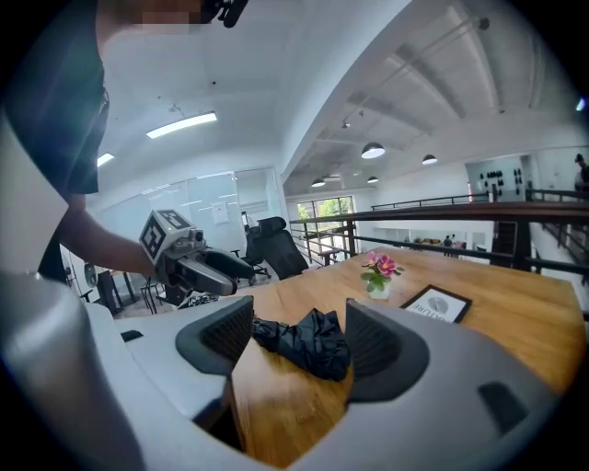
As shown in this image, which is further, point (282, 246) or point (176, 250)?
point (282, 246)

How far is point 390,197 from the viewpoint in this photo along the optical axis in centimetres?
592.4

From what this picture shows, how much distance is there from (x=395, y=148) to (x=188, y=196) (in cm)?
731.9

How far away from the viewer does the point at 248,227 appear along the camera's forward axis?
3401 millimetres

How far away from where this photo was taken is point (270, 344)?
0.251 m

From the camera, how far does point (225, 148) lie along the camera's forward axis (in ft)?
8.939

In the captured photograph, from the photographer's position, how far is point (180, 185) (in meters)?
2.534

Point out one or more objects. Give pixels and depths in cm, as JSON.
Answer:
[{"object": "umbrella", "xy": [312, 341], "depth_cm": 21.1}]

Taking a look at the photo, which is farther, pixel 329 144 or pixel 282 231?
pixel 329 144

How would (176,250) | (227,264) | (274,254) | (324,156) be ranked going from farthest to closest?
(324,156), (274,254), (227,264), (176,250)

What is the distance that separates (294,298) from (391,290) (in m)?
0.343

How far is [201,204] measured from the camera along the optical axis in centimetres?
271.4

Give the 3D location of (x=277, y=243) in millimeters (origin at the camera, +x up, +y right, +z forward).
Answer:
(-101, -190, 1421)

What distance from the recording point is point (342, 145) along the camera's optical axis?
435.9 centimetres

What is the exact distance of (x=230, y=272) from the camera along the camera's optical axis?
251 mm

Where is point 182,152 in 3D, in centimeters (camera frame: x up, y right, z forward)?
(188.4, -262.0, 241.8)

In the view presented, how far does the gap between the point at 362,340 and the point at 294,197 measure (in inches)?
226.93

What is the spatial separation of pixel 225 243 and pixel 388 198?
7201 mm
